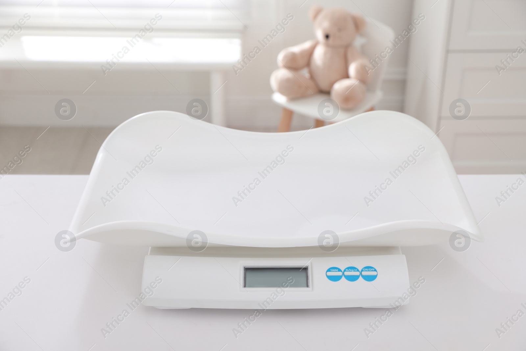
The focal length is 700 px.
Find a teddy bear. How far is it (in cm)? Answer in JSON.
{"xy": [326, 61], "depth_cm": 180.8}
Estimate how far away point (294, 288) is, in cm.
90.5
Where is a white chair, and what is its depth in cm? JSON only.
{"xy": [373, 93], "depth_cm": 180.1}
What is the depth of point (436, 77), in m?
1.83
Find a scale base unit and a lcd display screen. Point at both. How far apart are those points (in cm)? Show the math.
Scale base unit: at (274, 281), depth ≈ 90.8 cm
Lcd display screen: at (276, 277), depth ≈ 91.0 cm
Gap across the image ≈ 0.6 cm
Depth gap = 91.0 − 90.8 = 0.2 cm
Total distance = √(gap across the image² + depth gap²) = √(0.6² + 0.2²) = 0.6 cm
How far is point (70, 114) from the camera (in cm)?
223.2
